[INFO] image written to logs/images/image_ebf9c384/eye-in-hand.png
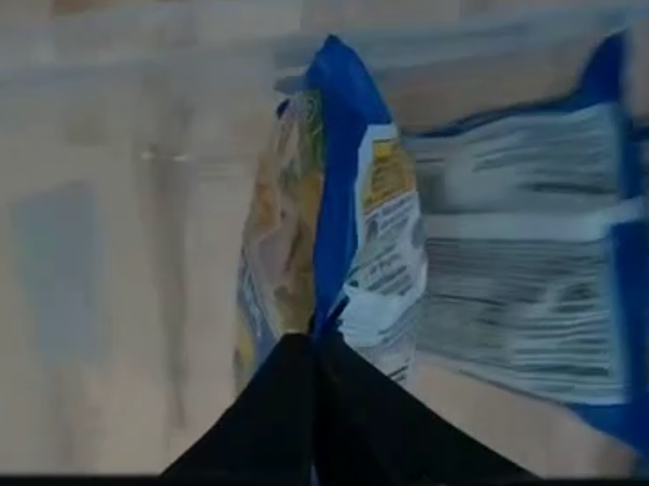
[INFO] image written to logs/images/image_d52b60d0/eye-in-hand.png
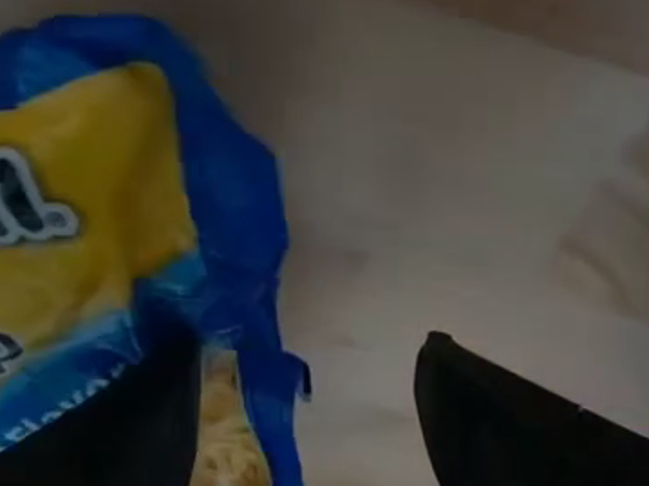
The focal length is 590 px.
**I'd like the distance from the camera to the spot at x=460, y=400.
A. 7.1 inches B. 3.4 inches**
B

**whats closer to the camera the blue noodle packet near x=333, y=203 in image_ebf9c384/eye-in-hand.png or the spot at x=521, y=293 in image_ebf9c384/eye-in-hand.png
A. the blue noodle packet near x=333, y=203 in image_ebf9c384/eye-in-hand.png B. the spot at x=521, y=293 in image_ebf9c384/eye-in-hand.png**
A

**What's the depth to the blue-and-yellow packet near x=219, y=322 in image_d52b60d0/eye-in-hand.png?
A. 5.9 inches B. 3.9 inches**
B

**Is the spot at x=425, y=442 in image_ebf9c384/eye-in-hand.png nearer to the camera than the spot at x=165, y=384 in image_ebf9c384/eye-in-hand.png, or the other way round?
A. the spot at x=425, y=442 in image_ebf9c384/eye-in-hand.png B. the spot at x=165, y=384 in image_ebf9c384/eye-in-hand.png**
A

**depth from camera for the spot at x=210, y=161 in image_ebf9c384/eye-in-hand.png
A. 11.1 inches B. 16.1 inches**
A

